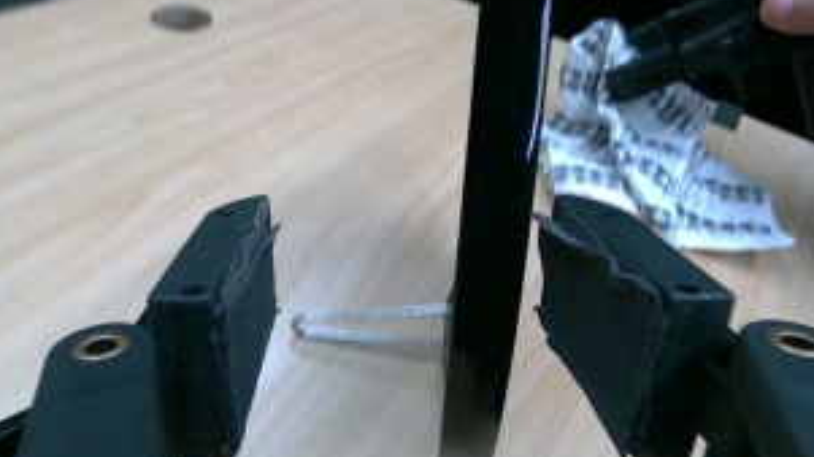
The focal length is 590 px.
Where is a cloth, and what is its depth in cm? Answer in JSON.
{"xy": [623, 155], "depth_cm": 35.5}
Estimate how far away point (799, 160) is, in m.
0.450
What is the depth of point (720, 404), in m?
0.074
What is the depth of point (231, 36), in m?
0.472
